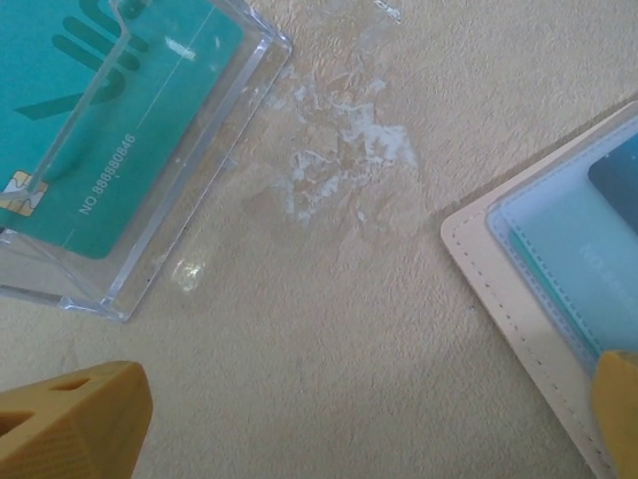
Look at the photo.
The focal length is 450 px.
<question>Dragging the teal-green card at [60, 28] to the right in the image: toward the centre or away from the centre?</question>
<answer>toward the centre</answer>
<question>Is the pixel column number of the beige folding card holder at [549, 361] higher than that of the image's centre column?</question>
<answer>yes</answer>
